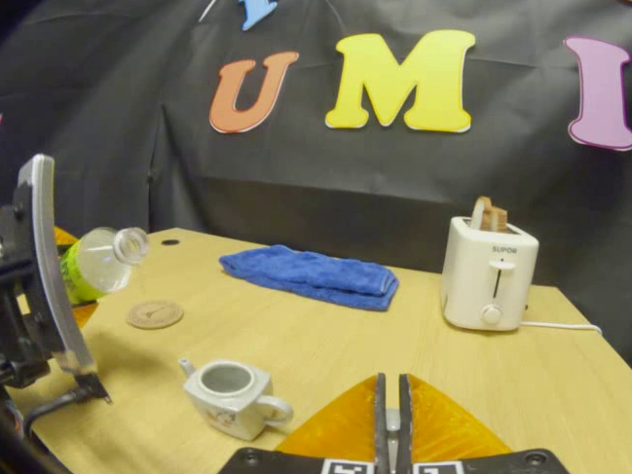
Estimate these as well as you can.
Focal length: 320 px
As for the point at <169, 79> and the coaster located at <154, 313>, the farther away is the point at <169, 79>.
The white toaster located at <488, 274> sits 38.1 cm from the camera.
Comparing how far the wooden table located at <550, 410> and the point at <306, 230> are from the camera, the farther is the point at <306, 230>.
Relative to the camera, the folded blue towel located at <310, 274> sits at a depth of 59.0 cm.
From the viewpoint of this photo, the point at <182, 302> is 49.1 cm away.
